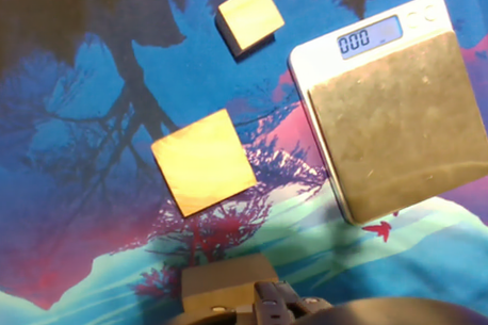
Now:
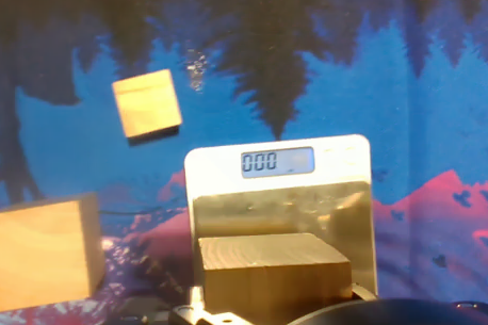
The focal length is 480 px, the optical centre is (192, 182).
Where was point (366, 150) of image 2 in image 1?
[442, 5]
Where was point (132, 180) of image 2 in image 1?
[248, 91]
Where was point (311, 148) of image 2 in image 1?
[395, 16]
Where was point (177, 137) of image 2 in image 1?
[275, 44]
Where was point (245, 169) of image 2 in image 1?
[343, 51]
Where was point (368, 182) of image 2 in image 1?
[452, 32]
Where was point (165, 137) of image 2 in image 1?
[265, 47]
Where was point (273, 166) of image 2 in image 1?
[366, 42]
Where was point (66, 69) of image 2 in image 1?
[167, 13]
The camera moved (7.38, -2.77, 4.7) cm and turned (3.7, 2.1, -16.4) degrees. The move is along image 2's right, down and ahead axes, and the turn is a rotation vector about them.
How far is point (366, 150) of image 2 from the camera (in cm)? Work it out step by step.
Same point in image 1: (442, 5)
Lens distortion: small
Corrected for the turn = (442, 5) rotated by (-3.7, -2.1, 16.4) degrees = (450, 114)
Parallax in x = 450 − 366 = 84 px
Pixels from centre = 450 − 192 = 258 px
Depth = (focal length × move right − pixels from centre × move ahead) ÷ parallax = (480 × 7.38 − 258 × 4.7) ÷ 84 = (3542.4 − 1212.6) ÷ 84 = 2329.8 ÷ 84 = 27.7 cm
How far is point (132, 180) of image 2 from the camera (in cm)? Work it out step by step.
Same point in image 1: (248, 91)
Lens distortion: small
Corrected for the turn = (248, 91) rotated by (-3.7, -2.1, 16.4) degrees = (249, 139)
Parallax in x = 249 − 132 = 117 px
Pixels from centre = 249 − 192 = 57 px
Depth = (focal length × move right − pixels from centre × move ahead) ÷ parallax = (480 × 7.38 − 57 × 4.7) ÷ 117 = (3542.4 − 267.9) ÷ 117 = 3274.5 ÷ 117 = 28.0 cm
